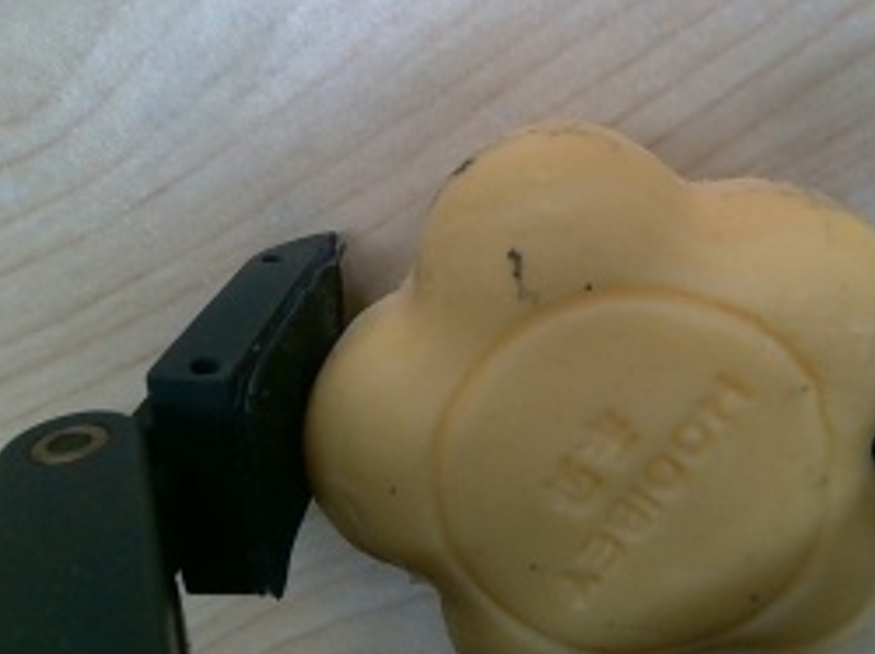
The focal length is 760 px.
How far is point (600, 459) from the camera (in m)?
0.06
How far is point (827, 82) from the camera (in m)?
0.10
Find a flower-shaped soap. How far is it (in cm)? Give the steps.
Position in the image: (603, 403)
Endpoints: (320, 384), (869, 445)
Size in pixels = √((869 - 320)² + (445 - 384)²) = 552 px
True size ≈ 5.0 cm
Depth = focal length · true size / size in pixels = 760 · 5.0 / 552 = 6.9 cm
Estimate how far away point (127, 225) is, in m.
0.10
